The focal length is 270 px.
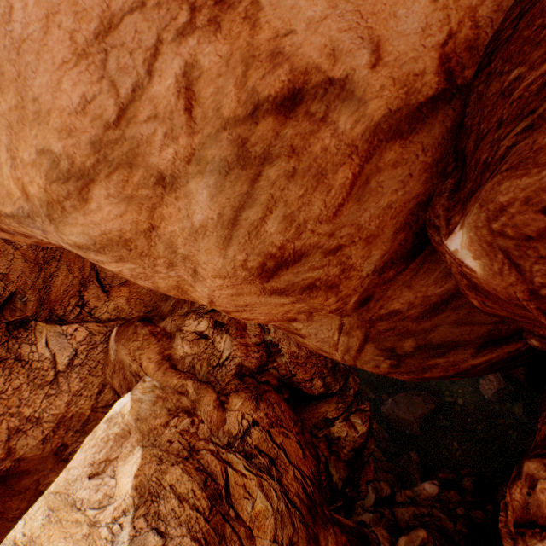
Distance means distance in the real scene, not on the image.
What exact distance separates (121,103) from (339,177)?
3.78 m

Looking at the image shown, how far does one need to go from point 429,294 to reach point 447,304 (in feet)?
1.76

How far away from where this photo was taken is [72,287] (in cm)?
1669

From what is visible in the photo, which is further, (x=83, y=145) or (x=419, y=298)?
(x=419, y=298)

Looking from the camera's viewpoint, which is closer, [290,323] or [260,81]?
[260,81]

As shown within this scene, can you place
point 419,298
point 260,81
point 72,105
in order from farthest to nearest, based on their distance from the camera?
1. point 419,298
2. point 72,105
3. point 260,81

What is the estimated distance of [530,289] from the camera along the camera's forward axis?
336 centimetres

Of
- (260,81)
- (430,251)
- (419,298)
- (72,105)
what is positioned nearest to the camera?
(260,81)

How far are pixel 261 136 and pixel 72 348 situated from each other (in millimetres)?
16435

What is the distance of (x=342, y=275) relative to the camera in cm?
609

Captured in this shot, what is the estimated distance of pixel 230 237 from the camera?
16.9 feet

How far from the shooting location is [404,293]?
6.48 metres

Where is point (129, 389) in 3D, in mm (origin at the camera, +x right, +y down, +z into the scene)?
(-7277, 5895, 13820)

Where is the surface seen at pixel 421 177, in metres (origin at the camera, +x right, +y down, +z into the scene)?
(2.50, -1.60, 4.59)

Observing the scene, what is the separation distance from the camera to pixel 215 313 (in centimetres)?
1447

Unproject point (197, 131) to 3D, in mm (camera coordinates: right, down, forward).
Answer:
(-1247, -2331, 4508)

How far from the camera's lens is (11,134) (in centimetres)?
474

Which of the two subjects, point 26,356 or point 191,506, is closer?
point 191,506

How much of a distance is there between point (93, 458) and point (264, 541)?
6.64 metres

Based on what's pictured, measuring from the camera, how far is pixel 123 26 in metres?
4.10

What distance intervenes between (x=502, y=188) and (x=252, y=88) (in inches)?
143

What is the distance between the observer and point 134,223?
5461 millimetres

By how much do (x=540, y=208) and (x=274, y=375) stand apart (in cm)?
1321
